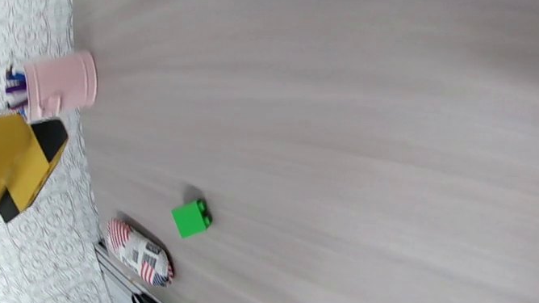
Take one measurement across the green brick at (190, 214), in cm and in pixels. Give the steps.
Actual size ≈ 3.0 cm
Edge pixels: (187, 204), (197, 232)
Size in the image = √((197 - 187)² + (232 - 204)²) = 30 px
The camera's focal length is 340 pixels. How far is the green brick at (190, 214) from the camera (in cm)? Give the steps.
Depth = focal length · actual size / size in the image = 340 · 3.0 / 30 = 34.0 cm
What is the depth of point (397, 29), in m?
0.168
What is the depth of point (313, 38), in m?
0.207
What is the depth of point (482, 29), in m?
0.133
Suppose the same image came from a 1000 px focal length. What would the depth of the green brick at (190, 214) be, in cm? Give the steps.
Depth = focal length · actual size / size in the image = 1000 · 3.0 / 30 = 100.0 cm
